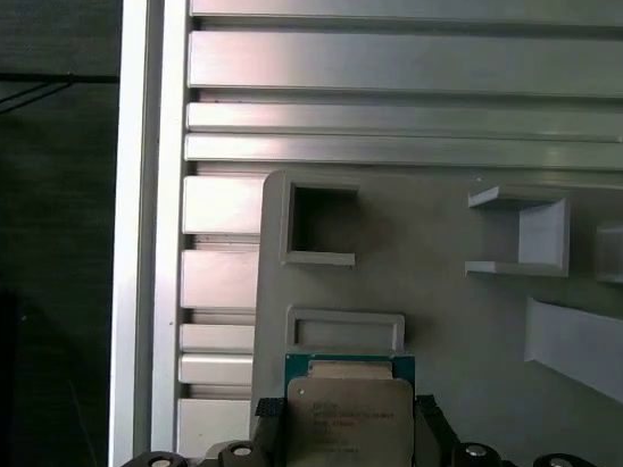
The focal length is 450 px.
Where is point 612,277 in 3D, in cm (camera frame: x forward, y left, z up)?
(22.1, -15.1, -2.2)

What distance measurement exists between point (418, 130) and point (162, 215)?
0.147m

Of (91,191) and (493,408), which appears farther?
(91,191)

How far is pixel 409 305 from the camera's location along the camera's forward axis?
233 millimetres

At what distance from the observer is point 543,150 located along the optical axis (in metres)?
0.242

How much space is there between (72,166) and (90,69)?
246mm

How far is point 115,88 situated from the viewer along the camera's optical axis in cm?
111.9

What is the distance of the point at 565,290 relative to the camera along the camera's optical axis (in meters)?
0.232

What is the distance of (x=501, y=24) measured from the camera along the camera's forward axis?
0.245 meters

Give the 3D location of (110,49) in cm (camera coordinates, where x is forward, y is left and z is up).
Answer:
(113.0, 49.9, 45.9)

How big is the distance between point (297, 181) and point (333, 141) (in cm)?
5.6

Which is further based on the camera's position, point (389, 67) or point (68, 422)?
point (68, 422)

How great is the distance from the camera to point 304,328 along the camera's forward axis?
22.5cm

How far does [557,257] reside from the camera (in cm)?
19.5

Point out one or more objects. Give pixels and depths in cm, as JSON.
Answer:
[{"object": "cpu", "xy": [349, 428], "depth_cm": 14.9}]

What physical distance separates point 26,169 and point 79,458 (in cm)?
71.5

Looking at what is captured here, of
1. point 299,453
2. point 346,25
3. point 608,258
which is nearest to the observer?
point 299,453

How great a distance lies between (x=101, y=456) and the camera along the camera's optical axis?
1080 mm
